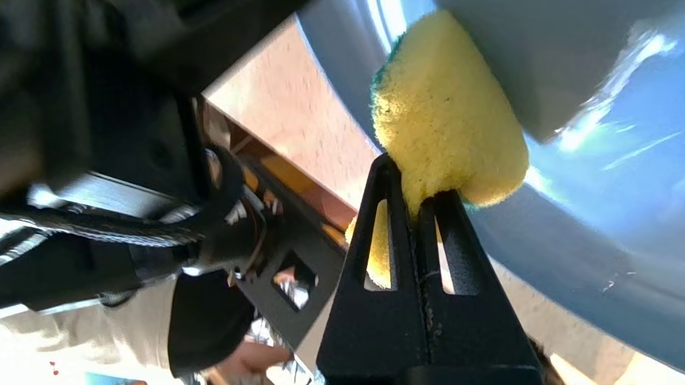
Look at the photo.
- pixel [332, 161]-pixel [258, 190] closer to camera: Pixel [332, 161]
- pixel [262, 207]-pixel [235, 317] closer to camera: Pixel [262, 207]
- true distance pixel [262, 207] to pixel [258, 190]: 2.5 cm
- distance pixel [332, 161] to pixel [120, 352]: 84.7 cm
- pixel [120, 352] observed depth: 97.0 cm
- camera range to pixel [84, 354]: 98.9 cm
- estimated depth of pixel [161, 356]: 96.0 cm
